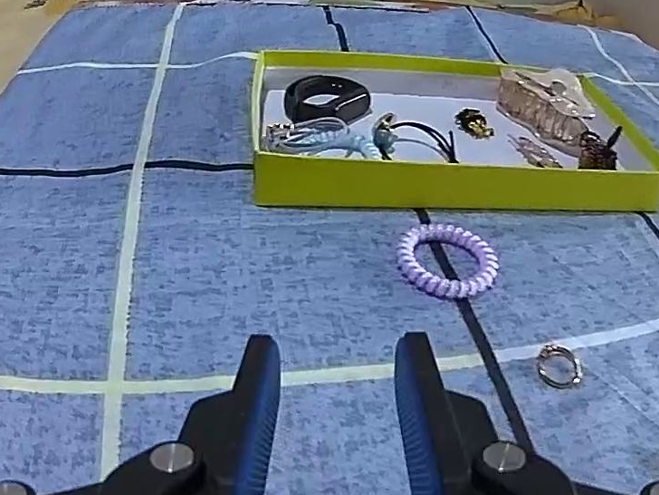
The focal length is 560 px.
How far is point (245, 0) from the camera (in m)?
0.59
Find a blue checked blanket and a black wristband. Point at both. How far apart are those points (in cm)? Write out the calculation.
Blue checked blanket: at (88, 280), depth: about 25.1 cm
Black wristband: at (344, 101), depth: about 37.8 cm
Difference across the image: about 16.7 cm
Depth difference = 37.8 - 25.1 = 12.7 cm
Distance = sqrt(difference across the image^2 + depth difference^2) = sqrt(16.7^2 + 12.7^2) = 21.0 cm
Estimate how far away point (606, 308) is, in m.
0.27
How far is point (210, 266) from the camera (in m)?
0.27
